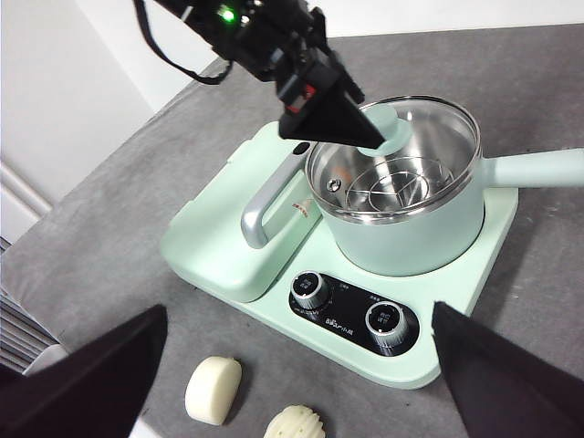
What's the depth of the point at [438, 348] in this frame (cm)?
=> approximately 11.6 centimetres
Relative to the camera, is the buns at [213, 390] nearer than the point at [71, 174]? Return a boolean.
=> true
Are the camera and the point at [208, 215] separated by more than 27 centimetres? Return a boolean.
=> true
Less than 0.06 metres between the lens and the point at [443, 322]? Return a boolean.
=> false
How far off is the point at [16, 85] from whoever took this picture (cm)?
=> approximately 129.0 centimetres
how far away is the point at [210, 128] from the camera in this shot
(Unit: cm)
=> approximately 83.2 centimetres
